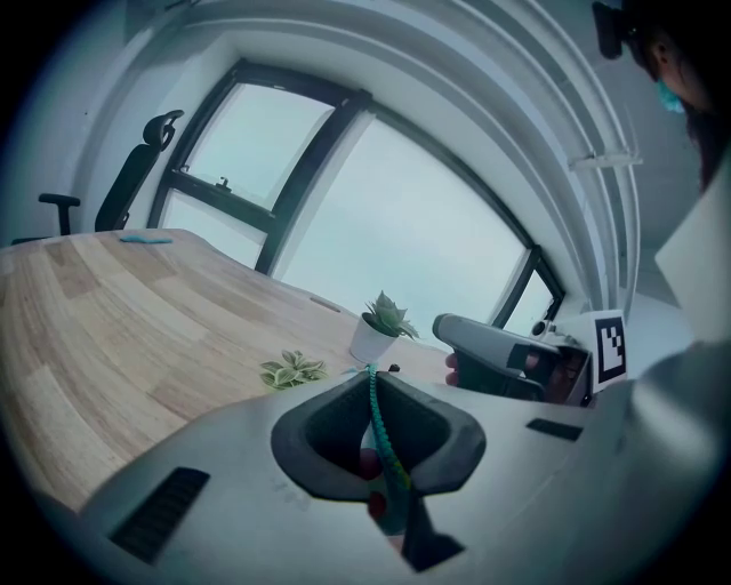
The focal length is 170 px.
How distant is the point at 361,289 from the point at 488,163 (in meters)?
1.058

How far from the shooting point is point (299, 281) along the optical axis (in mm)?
956

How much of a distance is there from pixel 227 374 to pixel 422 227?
1.067 metres

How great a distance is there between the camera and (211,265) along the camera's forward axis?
408 mm

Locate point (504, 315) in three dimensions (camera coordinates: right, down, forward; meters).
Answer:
(1.115, 0.208, 1.189)

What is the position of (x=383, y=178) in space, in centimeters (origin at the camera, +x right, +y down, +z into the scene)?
(8.6, -62.9, 86.8)

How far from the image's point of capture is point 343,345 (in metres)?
0.433

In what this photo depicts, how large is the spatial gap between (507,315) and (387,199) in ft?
4.283

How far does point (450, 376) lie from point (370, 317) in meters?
0.267

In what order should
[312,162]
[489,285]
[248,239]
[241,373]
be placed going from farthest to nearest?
[489,285] > [248,239] > [312,162] > [241,373]

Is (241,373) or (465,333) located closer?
(465,333)

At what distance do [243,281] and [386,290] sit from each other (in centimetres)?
77.2

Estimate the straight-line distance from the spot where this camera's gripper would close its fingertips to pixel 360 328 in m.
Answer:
0.291

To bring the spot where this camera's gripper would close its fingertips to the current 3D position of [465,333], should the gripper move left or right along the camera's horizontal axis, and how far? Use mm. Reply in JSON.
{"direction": "right", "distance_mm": 71}

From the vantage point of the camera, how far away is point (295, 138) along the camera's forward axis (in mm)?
708

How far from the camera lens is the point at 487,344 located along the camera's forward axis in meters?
0.114

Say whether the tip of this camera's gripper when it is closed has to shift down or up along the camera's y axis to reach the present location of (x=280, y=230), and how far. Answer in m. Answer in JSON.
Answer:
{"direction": "up", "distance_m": 0.353}

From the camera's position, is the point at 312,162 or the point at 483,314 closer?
the point at 312,162

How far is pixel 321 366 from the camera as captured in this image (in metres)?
0.221

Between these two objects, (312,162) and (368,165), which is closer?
(312,162)

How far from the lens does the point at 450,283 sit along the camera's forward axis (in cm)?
110.9

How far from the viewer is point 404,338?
0.708m

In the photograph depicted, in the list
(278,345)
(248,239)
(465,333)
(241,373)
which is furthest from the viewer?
(248,239)

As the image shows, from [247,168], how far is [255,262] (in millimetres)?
537

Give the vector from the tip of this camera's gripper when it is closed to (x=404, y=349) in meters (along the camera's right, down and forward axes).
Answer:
(0.128, 0.162, 0.498)

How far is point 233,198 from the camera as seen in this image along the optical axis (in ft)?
2.370

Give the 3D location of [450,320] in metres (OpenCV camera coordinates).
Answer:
(0.069, 0.025, 0.135)
